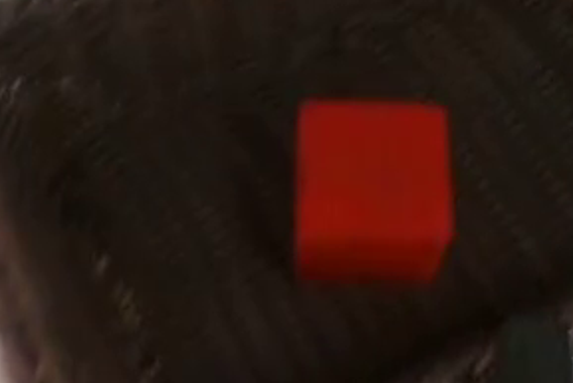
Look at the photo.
the red cube depth from viewpoint - 0.396m
true width of the red cube - 0.050m
